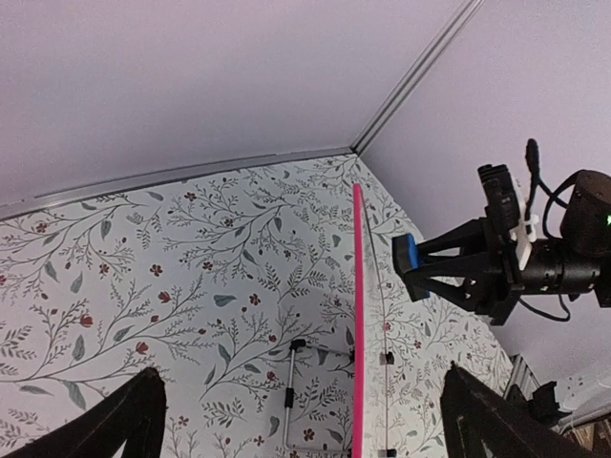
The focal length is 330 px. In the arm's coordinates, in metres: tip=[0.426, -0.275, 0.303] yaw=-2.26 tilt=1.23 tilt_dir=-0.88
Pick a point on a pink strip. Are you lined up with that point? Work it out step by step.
Pink strip: pixel (361, 336)
Going straight down, the gripper lands at: (174, 431)
Error right in the picture ≈ 0.087 m
Error up in the picture ≈ 0.063 m
Picture right, in the arm's axes = (cos(yaw), sin(yaw)) = (cos(-2.26), sin(-2.26)) = (-0.636, -0.772)
Picture up, in the arm's axes = (-sin(yaw), cos(yaw)) = (0.772, -0.636)
Move = error right * picture right + error up * picture up = 0.087 * (-0.636, -0.772) + 0.063 * (0.772, -0.636) = (-0.007, -0.107) m
New position = tip + move = (0.426, -0.275) + (-0.007, -0.107) = (0.419, -0.382) m
Length of the move = sqrt((-0.007)^2 + (-0.107)^2) = 0.107 m
Lined up (within 0.02 m)? 0.107 >= 0.02, so no
